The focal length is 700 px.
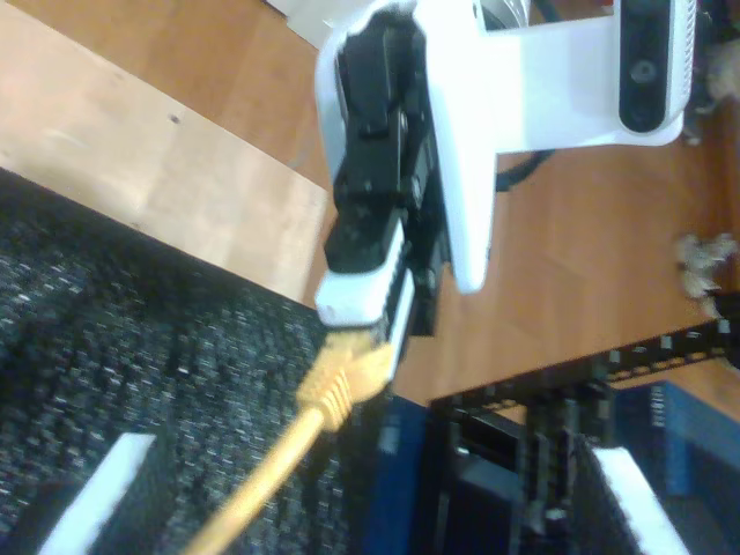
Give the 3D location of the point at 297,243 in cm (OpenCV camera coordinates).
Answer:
(-8.5, -3.3, 74.2)

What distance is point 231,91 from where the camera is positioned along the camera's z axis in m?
1.802

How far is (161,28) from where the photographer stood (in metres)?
1.734

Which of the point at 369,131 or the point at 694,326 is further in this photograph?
the point at 694,326

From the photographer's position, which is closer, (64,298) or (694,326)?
(64,298)

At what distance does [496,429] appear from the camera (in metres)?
0.737

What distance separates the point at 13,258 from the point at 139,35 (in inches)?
54.48

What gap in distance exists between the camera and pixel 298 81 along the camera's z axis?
6.404 feet

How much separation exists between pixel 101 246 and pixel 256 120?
137.2 centimetres

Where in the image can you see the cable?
(272, 474)

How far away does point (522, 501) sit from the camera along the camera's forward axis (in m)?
0.573

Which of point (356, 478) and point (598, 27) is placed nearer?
point (598, 27)

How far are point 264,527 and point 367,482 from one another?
0.346ft

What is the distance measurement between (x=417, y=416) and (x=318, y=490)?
0.608ft

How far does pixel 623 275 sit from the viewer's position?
106.23 inches

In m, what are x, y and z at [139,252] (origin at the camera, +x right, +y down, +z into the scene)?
(-0.175, -0.016, 0.519)

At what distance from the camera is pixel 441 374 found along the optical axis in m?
1.961

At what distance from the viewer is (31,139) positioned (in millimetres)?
602
